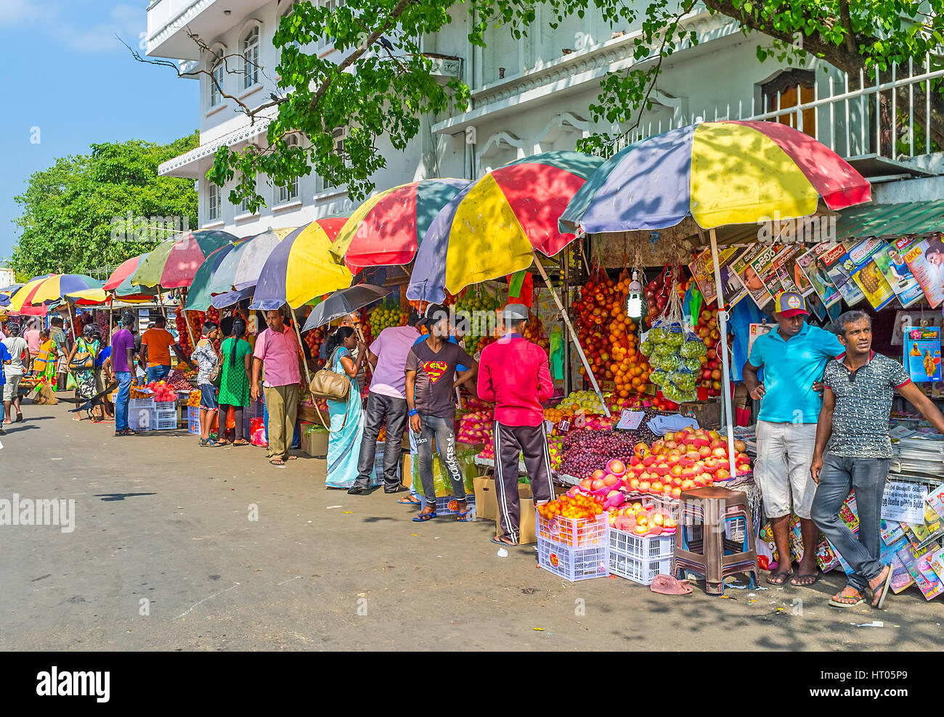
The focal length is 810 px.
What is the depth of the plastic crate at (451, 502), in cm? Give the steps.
Opposite edges: (436, 505), (475, 503)
True size ≈ 40.5 cm
Apparent size = √((475 - 436)² + (505 - 503)²) = 39 px
Depth = focal length × true size / apparent size = 810 × 40.5 / 39 = 841.2 cm
